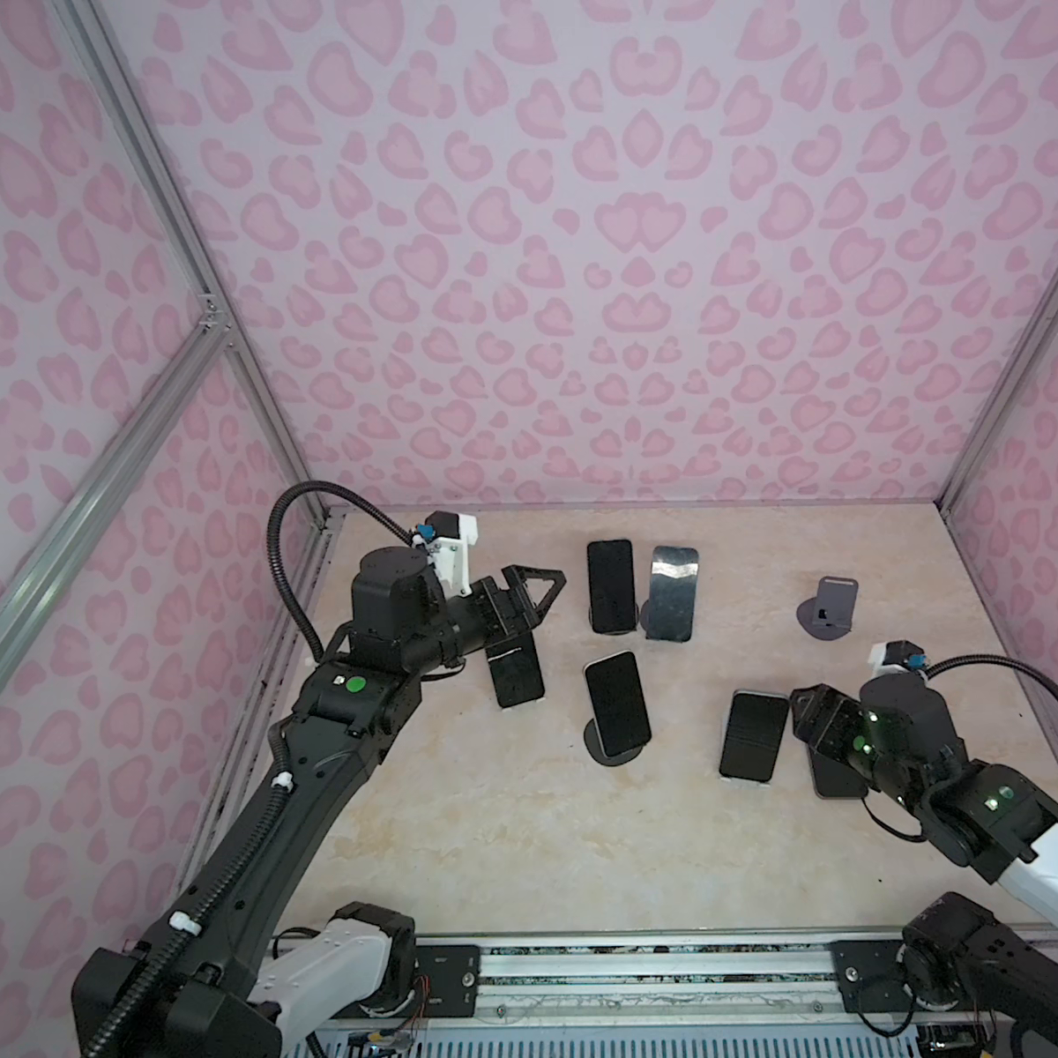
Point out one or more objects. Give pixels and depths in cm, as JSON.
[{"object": "black phone on round stand", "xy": [614, 684], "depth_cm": 83.7}, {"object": "grey round phone stand", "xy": [829, 615], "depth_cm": 102.7}, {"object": "black phone", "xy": [611, 566], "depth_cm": 99.5}]
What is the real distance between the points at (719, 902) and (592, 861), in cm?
16.2
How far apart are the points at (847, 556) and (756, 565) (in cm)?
16.2
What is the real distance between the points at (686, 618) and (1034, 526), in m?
0.58
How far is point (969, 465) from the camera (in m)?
1.18
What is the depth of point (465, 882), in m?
0.82
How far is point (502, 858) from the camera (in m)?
0.84
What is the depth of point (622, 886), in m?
0.82
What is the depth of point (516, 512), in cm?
123.3
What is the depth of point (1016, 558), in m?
1.10
